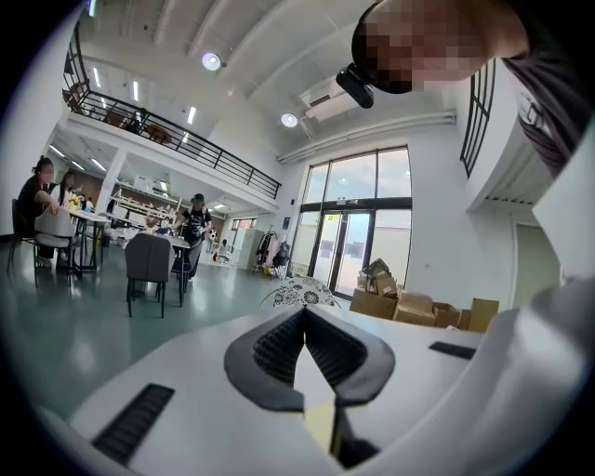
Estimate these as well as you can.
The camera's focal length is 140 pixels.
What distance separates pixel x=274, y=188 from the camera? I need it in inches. about 214.9 in
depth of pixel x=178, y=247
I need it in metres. about 1.291 m
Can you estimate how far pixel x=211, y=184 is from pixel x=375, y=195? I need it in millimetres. about 4578 mm
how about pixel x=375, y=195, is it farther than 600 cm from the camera no
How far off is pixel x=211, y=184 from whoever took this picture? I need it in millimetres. about 3555 mm
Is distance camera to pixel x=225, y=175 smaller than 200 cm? no
